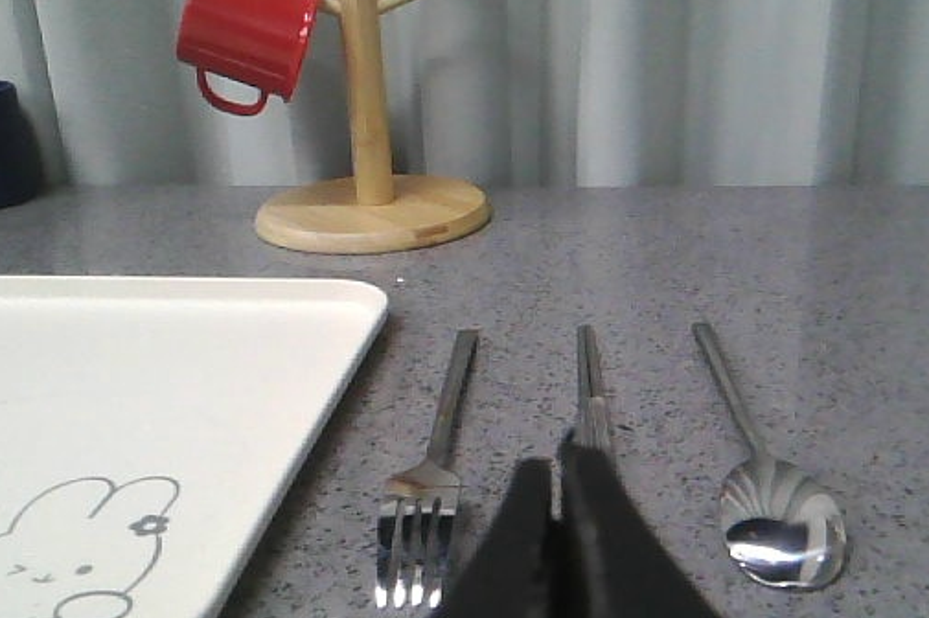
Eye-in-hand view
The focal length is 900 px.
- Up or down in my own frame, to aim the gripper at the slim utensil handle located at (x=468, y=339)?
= down
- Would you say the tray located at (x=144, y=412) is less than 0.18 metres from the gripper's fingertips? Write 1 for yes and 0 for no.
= 0
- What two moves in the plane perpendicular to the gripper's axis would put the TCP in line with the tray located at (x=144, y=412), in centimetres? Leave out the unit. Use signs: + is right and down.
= (-16.0, 10.4)
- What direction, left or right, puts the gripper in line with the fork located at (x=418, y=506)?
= left
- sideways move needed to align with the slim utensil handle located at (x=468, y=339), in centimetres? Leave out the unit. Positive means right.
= -4.1
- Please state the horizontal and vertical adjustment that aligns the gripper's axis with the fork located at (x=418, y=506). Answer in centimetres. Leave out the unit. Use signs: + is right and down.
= (-4.2, 8.8)
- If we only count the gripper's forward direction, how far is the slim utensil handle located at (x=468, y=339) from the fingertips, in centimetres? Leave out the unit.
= 28.0
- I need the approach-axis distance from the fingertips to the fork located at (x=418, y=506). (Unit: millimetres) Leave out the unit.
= 129
